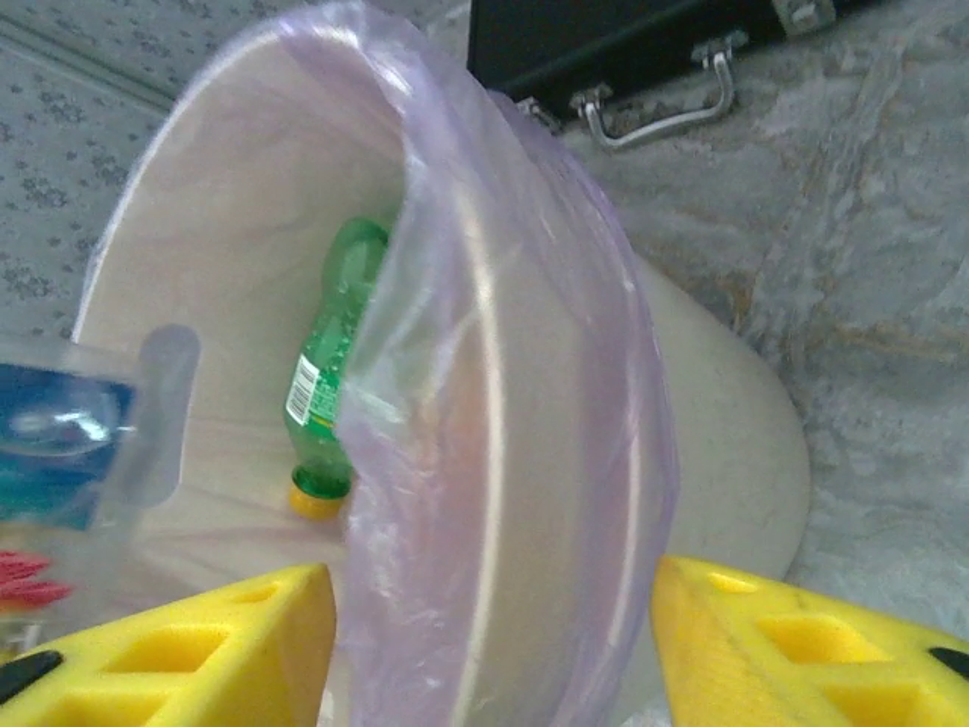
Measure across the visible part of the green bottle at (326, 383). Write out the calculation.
Real size ≈ 16.3 cm
Endpoints: (306, 516), (352, 219)
Size in pixels = √((352 − 306)² + (516 − 219)²) = 301 px
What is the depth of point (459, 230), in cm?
9.5
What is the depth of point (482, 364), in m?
0.09
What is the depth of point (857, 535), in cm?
31.1
